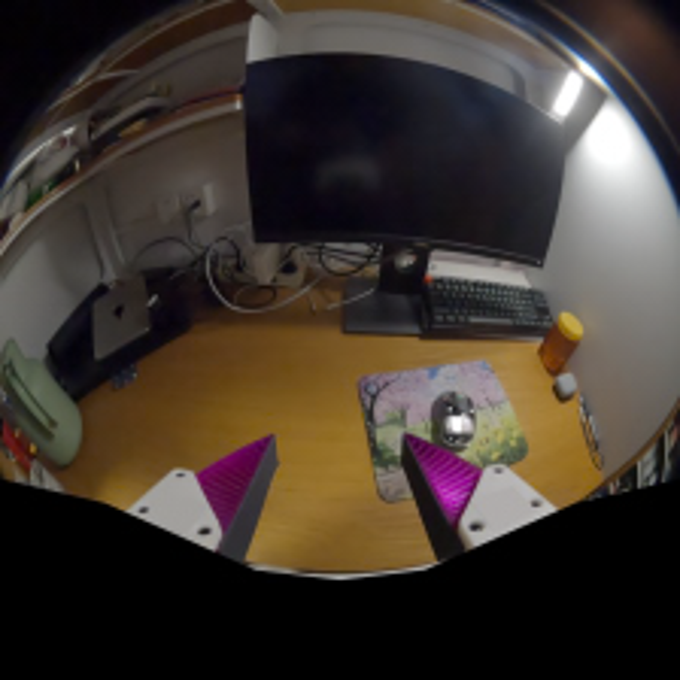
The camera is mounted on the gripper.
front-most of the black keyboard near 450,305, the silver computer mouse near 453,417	The silver computer mouse
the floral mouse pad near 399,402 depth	0.412 meters
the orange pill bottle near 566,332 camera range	0.392 meters
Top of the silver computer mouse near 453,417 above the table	0.043 meters
